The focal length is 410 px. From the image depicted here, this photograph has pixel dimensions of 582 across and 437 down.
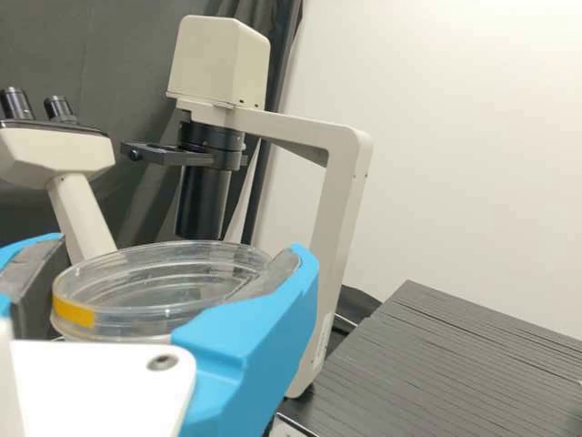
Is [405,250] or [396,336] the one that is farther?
[405,250]

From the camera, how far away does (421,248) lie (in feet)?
3.156

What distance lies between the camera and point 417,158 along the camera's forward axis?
94.6 cm

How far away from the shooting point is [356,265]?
1.070m

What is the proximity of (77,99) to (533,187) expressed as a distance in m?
0.877

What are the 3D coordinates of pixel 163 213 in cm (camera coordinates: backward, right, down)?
(-101.9, -31.7, -1.0)

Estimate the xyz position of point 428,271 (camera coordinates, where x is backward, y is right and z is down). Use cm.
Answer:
(-96.2, 32.3, 12.7)

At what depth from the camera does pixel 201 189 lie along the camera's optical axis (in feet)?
1.180

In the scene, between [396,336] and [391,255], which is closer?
[396,336]

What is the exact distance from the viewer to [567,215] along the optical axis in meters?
0.818

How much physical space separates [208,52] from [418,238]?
29.60 inches

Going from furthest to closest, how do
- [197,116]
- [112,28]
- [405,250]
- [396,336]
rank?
[405,250] > [112,28] > [396,336] > [197,116]

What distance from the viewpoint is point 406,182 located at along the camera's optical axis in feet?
3.164

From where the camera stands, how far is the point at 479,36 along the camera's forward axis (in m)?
0.862

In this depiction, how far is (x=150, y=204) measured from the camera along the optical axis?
38.31 inches

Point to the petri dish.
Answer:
[155,295]

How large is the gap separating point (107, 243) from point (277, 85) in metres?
0.741

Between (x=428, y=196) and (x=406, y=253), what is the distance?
148mm
